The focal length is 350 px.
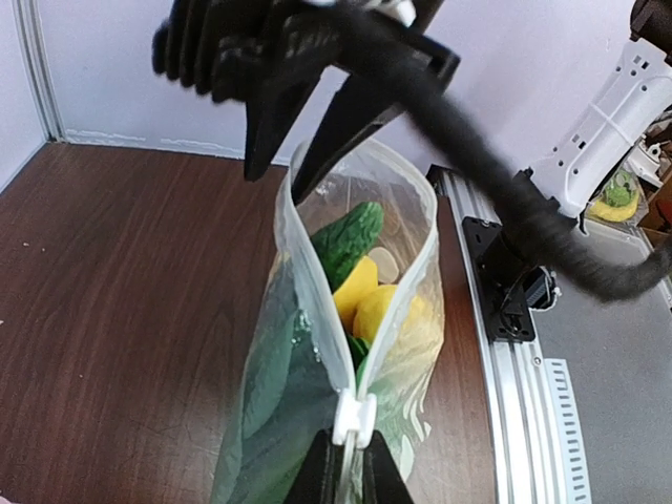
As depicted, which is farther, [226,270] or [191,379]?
[226,270]

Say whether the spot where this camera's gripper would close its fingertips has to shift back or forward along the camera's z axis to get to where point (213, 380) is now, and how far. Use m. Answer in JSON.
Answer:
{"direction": "forward", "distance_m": 0.199}

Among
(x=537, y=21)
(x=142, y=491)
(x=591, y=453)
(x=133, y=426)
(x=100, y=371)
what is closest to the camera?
(x=142, y=491)

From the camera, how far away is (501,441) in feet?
1.00

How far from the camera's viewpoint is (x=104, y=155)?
0.44 meters

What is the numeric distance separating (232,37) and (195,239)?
356 millimetres

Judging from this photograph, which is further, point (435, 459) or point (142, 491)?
point (435, 459)

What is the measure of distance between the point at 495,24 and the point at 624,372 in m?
0.52

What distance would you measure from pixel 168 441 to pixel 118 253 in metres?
0.22

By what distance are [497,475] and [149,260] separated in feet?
1.41

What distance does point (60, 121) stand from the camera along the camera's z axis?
468 millimetres

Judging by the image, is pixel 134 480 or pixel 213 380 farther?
pixel 213 380

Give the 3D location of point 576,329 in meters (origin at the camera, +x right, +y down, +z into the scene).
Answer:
(0.322, 0.092, 0.414)

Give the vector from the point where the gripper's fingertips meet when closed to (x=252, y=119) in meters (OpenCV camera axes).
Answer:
(-0.045, -0.121, 0.061)

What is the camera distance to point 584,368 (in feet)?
1.23

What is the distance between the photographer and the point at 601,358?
39.0 centimetres

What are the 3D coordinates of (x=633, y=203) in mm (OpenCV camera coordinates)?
(615, -127, 574)

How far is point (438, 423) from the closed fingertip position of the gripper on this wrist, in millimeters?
254

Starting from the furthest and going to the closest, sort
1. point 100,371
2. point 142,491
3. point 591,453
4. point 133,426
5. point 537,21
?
1. point 537,21
2. point 591,453
3. point 100,371
4. point 133,426
5. point 142,491

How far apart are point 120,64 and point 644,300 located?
981mm

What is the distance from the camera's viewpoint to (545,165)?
0.32m

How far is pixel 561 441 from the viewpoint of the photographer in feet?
1.01

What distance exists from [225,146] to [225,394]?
40.8 cm

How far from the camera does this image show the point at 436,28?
389 mm

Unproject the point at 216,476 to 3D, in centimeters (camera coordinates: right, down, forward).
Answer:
(-10.4, 17.2, 23.8)

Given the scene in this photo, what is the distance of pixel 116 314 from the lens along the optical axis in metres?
0.31

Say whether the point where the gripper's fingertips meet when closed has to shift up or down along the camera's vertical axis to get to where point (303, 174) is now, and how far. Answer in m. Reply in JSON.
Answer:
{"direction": "up", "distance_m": 0.095}
